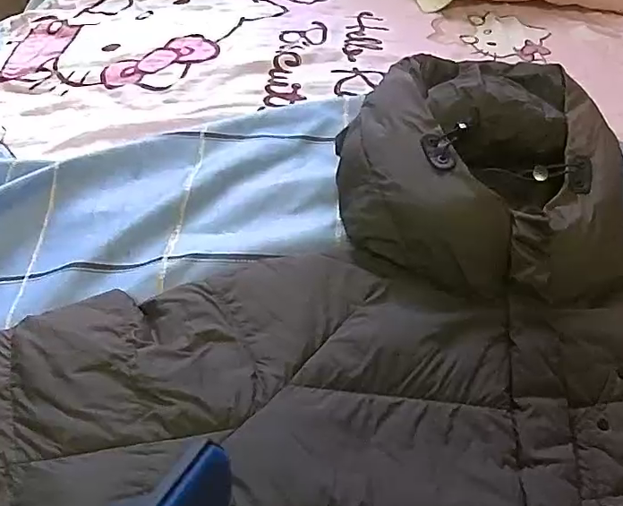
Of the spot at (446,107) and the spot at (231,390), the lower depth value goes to the spot at (231,390).
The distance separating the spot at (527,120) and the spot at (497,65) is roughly 9.3 centimetres.
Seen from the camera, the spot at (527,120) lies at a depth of 49.5 centimetres.
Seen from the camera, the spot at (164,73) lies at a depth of 68.3 centimetres.
